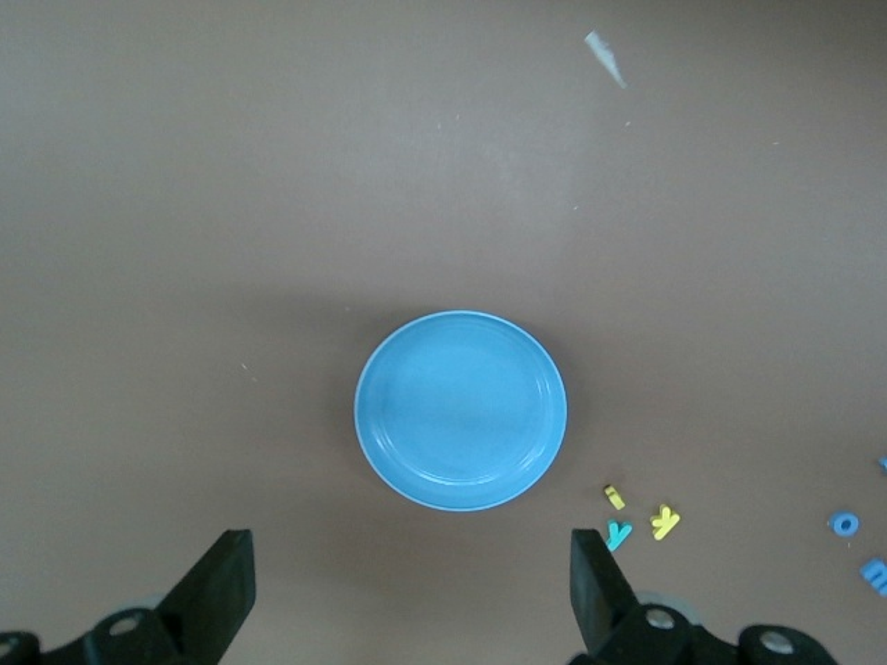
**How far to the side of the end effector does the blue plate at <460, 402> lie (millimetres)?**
Right by 22mm

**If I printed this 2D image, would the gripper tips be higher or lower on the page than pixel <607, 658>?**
Higher

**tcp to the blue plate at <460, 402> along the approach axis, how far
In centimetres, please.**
~35.4cm

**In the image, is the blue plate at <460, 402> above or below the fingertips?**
Above

